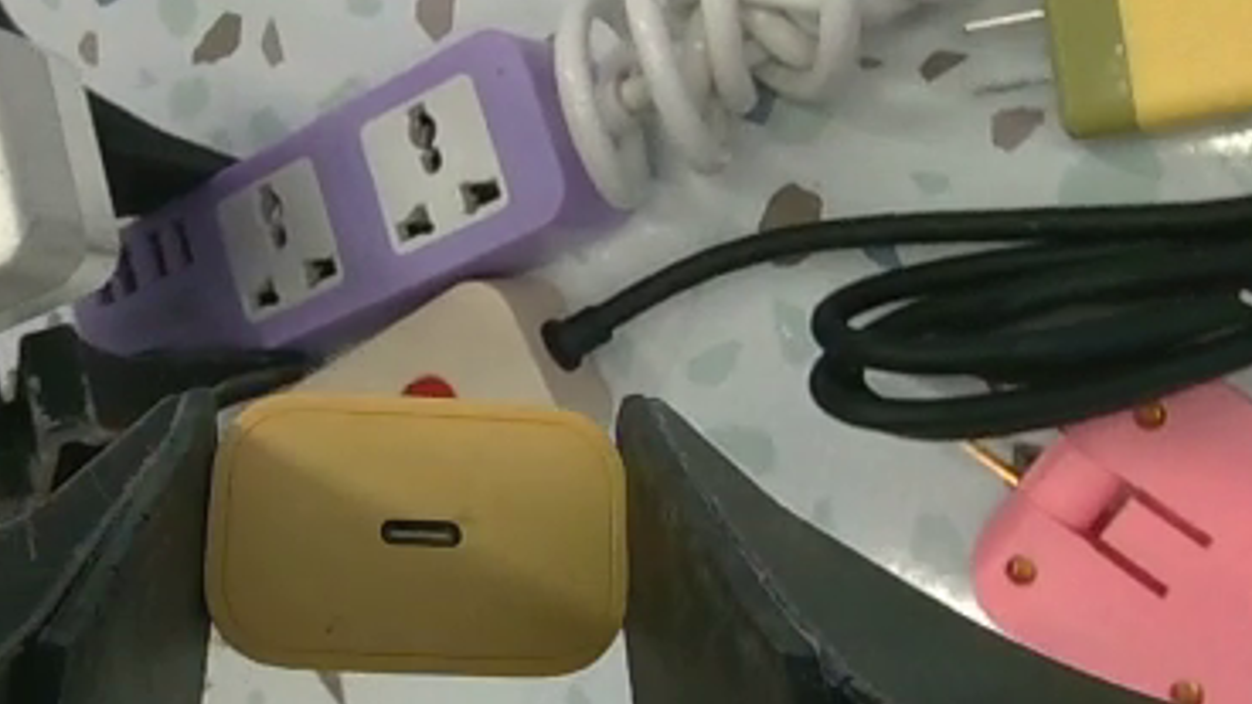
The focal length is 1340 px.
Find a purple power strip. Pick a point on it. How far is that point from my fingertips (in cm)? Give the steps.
Where the fingertips would meet: at (419, 430), depth: about 14.9 cm
Purple power strip: at (430, 181), depth: about 31.8 cm
Forward = object depth - fingertip depth = 31.8 - 14.9 = 16.9 cm
Right of the fingertips: about 0.1 cm
Down from the fingertips: about -3.9 cm
Distance = sqrt(forward^2 + right^2 + down^2) = sqrt(16.9^2 + 0.1^2 + (-3.9)^2) = 17.3 cm
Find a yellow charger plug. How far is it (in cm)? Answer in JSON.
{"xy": [1189, 18], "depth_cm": 23.4}
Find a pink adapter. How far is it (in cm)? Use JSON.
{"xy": [1189, 545], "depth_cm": 25.3}
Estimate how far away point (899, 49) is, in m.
0.295
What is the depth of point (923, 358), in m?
0.267
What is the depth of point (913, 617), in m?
0.085
